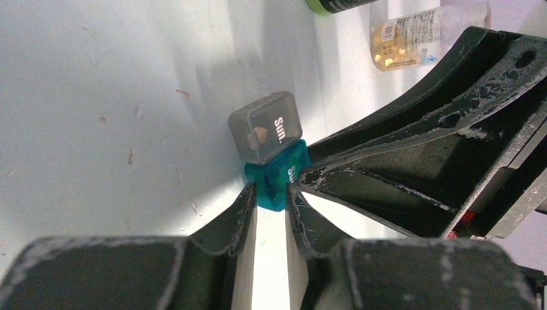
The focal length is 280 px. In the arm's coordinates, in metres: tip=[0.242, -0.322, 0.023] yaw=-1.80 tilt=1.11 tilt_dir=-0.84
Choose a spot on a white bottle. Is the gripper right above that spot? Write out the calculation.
White bottle: pixel (415, 38)
Going straight down, the gripper lands at: (272, 190)
Offset right in the picture ≈ 0.170 m
Offset up in the picture ≈ 0.121 m
Picture right, in the arm's axes = (cos(yaw), sin(yaw)) = (cos(-1.80), sin(-1.80)) = (-0.227, -0.974)
Picture up, in the arm's axes = (-sin(yaw), cos(yaw)) = (0.974, -0.227)
Move = offset right × picture right + offset up × picture up = 0.170 × (-0.227, -0.974) + 0.121 × (0.974, -0.227) = (0.079, -0.193) m
New position = tip + move = (0.242, -0.322) + (0.079, -0.193) = (0.321, -0.515) m
Distance to move = √(0.079² + (-0.193)²) = 0.209 m
Lined up (within 0.02 m)? 0.209 ≥ 0.02, so no
